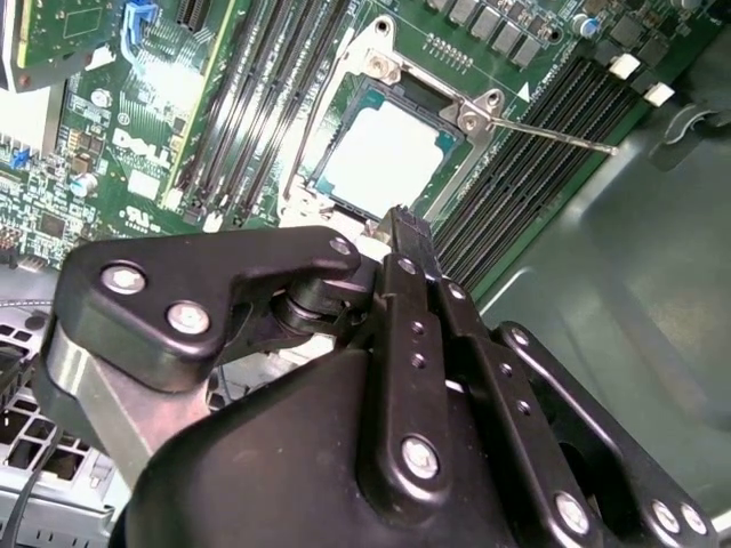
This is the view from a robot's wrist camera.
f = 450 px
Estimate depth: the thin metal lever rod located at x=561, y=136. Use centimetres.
~19.8 cm

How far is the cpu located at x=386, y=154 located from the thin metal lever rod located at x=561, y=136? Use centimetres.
~7.7 cm

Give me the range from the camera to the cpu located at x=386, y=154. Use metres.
~0.199 m

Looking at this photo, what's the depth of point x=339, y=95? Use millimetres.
~190 mm

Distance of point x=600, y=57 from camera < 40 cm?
yes

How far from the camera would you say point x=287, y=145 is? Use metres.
~0.203 m

